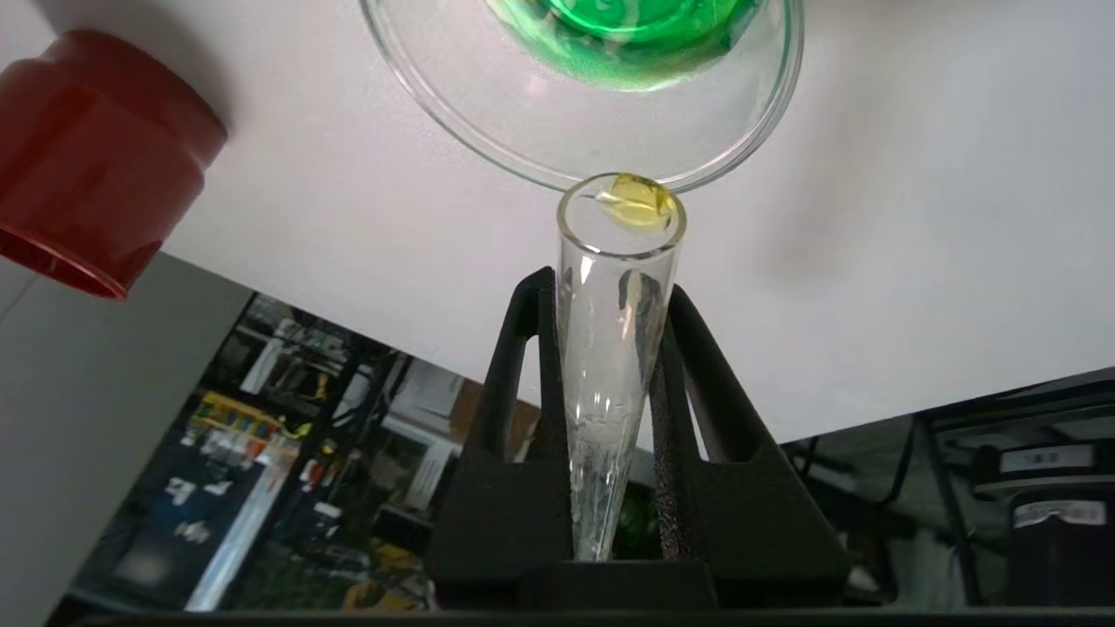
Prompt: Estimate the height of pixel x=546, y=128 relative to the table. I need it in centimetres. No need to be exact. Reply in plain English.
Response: It's 3 cm up.

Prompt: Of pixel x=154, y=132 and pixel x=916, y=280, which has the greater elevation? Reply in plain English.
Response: Pixel x=154, y=132 is higher.

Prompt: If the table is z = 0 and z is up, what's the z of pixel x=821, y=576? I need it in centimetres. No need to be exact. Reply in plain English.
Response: It's 12 cm up.

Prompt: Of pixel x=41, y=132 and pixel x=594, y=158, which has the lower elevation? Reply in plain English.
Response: Pixel x=594, y=158 is lower.

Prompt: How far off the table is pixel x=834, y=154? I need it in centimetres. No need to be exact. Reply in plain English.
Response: Its height is 0 cm.

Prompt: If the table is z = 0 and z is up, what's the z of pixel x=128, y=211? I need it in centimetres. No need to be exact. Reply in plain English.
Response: Its height is 6 cm.

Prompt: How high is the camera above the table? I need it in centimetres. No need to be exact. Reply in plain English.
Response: The camera is at 13 cm.

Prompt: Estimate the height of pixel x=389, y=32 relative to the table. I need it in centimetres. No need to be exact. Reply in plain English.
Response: It's 4 cm up.

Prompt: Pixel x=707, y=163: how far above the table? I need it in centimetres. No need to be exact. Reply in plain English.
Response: It's 4 cm up.

